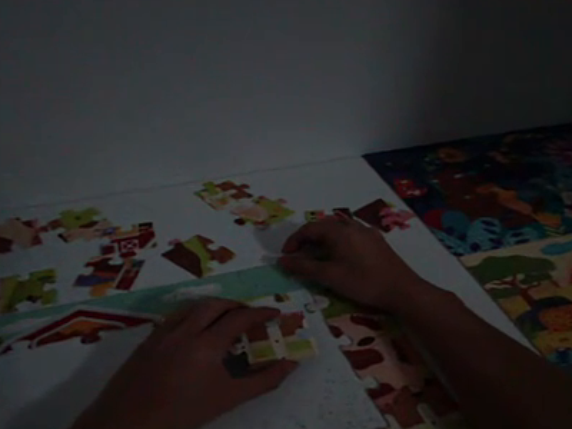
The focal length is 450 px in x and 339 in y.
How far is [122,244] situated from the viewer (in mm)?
445

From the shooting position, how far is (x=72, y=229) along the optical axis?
1.538 ft

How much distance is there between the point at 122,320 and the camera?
36.1 cm

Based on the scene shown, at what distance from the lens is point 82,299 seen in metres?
0.39

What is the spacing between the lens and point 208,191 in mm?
517

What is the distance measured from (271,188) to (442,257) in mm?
219

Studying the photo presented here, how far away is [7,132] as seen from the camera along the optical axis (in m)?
0.53

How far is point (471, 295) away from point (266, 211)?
0.23 m

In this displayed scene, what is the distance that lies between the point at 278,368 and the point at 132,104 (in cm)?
42.3

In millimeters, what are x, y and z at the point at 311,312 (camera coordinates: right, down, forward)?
(22, 109, 360)

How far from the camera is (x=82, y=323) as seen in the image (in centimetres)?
36.0

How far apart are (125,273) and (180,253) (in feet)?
0.18

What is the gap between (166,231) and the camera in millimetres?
461

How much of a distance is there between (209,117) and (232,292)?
0.29m

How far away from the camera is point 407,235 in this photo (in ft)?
1.44

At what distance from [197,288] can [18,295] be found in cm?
15.6

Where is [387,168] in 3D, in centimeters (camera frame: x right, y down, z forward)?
(12.3, -7.2, 55.1)

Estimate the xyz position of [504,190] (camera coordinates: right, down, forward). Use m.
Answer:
(0.246, -0.034, 0.501)
